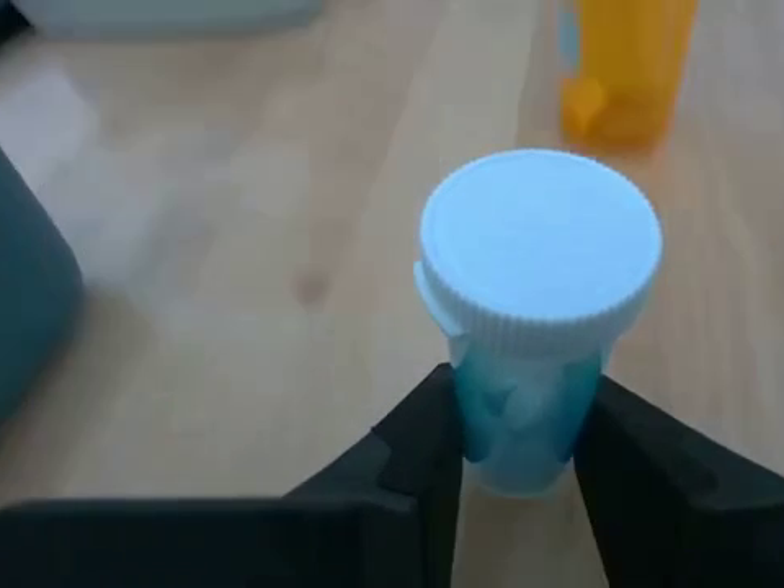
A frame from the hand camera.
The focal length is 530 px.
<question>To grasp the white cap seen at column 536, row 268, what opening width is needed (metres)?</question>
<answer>Best guess: 0.025 m.</answer>
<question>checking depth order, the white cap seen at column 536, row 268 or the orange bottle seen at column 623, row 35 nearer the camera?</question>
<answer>The white cap, it seems.</answer>
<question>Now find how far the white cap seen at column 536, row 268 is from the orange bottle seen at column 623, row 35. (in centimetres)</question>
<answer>About 11.9 cm apart.</answer>
